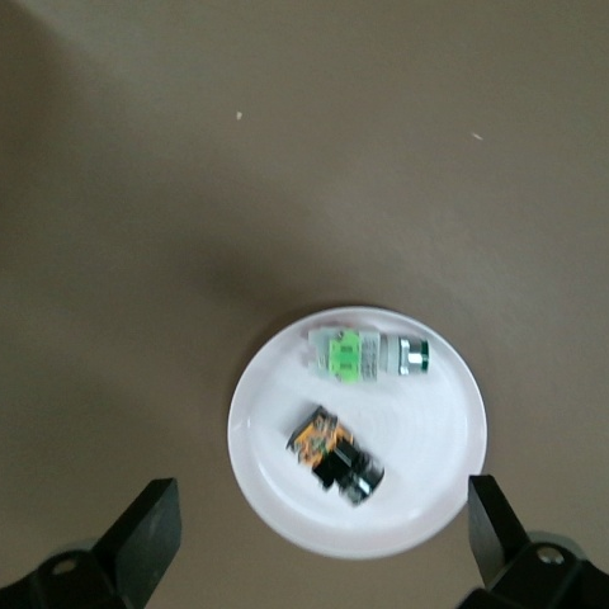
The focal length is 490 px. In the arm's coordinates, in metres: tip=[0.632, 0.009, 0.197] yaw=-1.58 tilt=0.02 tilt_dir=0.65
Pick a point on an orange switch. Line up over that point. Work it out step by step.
Orange switch: at (334, 452)
Going straight down, the gripper lands at: (340, 369)
Gap right in the picture ≈ -0.005 m
Gap up in the picture ≈ -0.058 m
Picture right, in the arm's axes = (cos(yaw), sin(yaw)) = (cos(-1.58), sin(-1.58)) = (-0.009, -1.000)
Picture up, in the arm's axes = (-sin(yaw), cos(yaw)) = (1.000, -0.009)
Move = gap right × picture right + gap up × picture up = -0.005 × (-0.009, -1.000) + (-0.058) × (1.000, -0.009) = (-0.058, 0.006) m
Target = tip + move = (0.632, 0.009) + (-0.058, 0.006) = (0.574, 0.015) m
Distance to move = √((-0.058)² + 0.006²) = 0.058 m
Lined up to begin with (within 0.02 m)? 0.058 ≥ 0.02, so no
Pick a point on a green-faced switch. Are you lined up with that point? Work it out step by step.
Green-faced switch: at (366, 357)
Going straight down, the gripper lands at: (340, 369)
Gap right in the picture ≈ 0.018 m
Gap up in the picture ≈ 0.009 m
Picture right, in the arm's axes = (cos(yaw), sin(yaw)) = (cos(-1.58), sin(-1.58)) = (-0.009, -1.000)
Picture up, in the arm's axes = (-sin(yaw), cos(yaw)) = (1.000, -0.009)
Move = gap right × picture right + gap up × picture up = 0.018 × (-0.009, -1.000) + 0.009 × (1.000, -0.009) = (0.009, -0.018) m
Target = tip + move = (0.632, 0.009) + (0.009, -0.018) = (0.641, -0.009) m
Distance to move = √(0.009² + (-0.018)²) = 0.02012 m
Lined up (within 0.02 m)? 0.02012 ≥ 0.02, so no
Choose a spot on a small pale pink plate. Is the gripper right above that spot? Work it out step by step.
Small pale pink plate: at (435, 444)
Going straight down, the gripper lands at: (340, 369)
Gap right in the picture ≈ 0.069 m
Gap up in the picture ≈ -0.063 m
Picture right, in the arm's axes = (cos(yaw), sin(yaw)) = (cos(-1.58), sin(-1.58)) = (-0.009, -1.000)
Picture up, in the arm's axes = (-sin(yaw), cos(yaw)) = (1.000, -0.009)
Move = gap right × picture right + gap up × picture up = 0.069 × (-0.009, -1.000) + (-0.063) × (1.000, -0.009) = (-0.064, -0.068) m
Target = tip + move = (0.632, 0.009) + (-0.064, -0.068) = (0.568, -0.059) m
Distance to move = √((-0.064)² + (-0.068)²) = 0.093 m
Lined up (within 0.02 m)? 0.093 ≥ 0.02, so no
